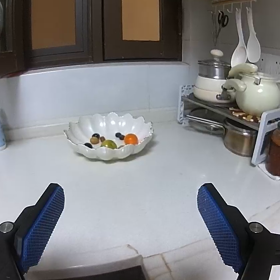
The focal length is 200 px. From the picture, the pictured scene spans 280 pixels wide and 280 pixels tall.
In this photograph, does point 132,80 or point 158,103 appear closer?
point 132,80

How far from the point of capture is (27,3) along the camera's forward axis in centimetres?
61.8

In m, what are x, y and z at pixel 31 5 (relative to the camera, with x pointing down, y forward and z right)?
(-0.565, 0.637, -0.457)

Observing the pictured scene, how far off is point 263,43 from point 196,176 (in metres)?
0.535

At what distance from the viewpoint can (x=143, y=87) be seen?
0.803 meters

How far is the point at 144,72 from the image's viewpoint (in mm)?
777

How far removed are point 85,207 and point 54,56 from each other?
0.664m

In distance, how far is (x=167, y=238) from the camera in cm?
34.4

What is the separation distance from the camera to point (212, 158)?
602 mm

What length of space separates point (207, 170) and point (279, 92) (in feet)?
1.125

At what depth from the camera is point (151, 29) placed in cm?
78.7

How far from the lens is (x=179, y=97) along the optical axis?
31.40 inches

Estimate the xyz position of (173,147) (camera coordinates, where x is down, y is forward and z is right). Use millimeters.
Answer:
(26, 671, 110)

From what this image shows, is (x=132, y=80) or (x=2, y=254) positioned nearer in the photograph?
(x=2, y=254)

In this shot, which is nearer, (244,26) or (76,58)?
(244,26)

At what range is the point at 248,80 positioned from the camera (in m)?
0.538

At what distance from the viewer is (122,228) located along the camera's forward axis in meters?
0.365

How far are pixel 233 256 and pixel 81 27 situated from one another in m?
0.906

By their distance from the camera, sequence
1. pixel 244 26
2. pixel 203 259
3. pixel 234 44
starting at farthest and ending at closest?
pixel 234 44 → pixel 244 26 → pixel 203 259

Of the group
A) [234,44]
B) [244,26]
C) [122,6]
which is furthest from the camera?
[122,6]

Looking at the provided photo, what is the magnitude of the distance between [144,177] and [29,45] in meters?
0.716

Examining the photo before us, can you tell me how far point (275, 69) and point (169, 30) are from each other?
0.477 meters

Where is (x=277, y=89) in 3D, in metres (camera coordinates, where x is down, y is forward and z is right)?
(-0.148, 0.510, 0.425)
